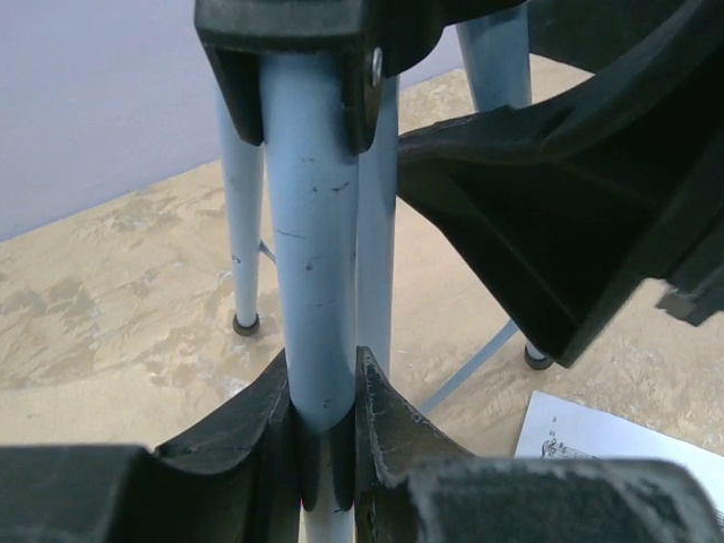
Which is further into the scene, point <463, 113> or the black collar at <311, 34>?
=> Point <463, 113>.
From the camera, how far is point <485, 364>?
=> 35 cm.
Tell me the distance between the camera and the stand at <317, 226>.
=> 7 cm.
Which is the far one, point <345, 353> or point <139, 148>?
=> Point <139, 148>.
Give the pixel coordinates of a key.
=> Not visible.
